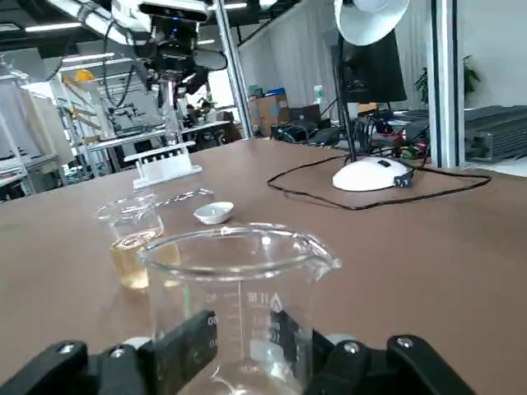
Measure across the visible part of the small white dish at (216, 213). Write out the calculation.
True size ≈ 6.2 cm
Opposite edges: (196, 217), (231, 210)
Apparent size = √((231 − 196)² + (217 − 210)²) = 36 px
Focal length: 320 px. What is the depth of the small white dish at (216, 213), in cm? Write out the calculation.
Depth = focal length × true size ÷ apparent size = 320 × 6.2 ÷ 36 = 55.1 cm
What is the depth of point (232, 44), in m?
1.485
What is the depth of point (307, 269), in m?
0.120
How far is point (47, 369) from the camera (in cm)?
9.8
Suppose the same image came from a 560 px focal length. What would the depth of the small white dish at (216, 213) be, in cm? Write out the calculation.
Depth = focal length × true size ÷ apparent size = 560 × 6.2 ÷ 36 = 96.4 cm
